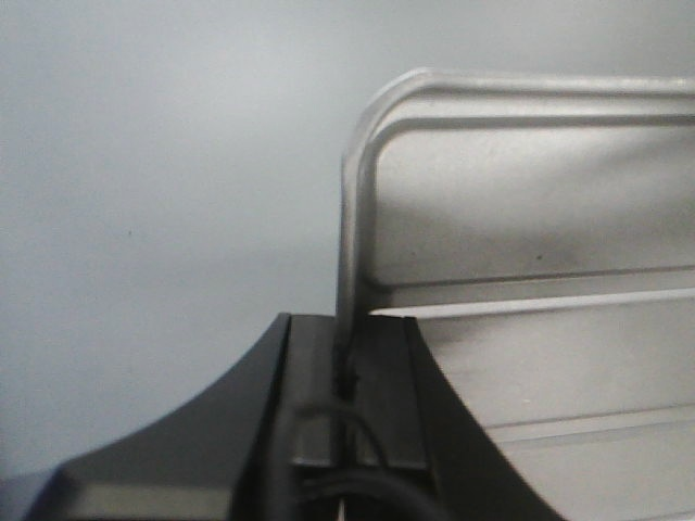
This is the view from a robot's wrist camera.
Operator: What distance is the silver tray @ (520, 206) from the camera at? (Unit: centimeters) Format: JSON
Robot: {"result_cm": 15.4}
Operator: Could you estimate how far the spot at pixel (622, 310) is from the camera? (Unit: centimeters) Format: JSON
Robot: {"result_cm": 18.6}
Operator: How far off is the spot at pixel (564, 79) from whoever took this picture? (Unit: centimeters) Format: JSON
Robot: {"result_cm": 13.7}
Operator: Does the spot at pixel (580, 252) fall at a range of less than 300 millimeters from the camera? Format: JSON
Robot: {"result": true}
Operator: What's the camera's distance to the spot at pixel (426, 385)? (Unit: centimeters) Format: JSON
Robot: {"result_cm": 9.1}
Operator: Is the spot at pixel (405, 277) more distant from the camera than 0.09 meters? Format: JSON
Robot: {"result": true}
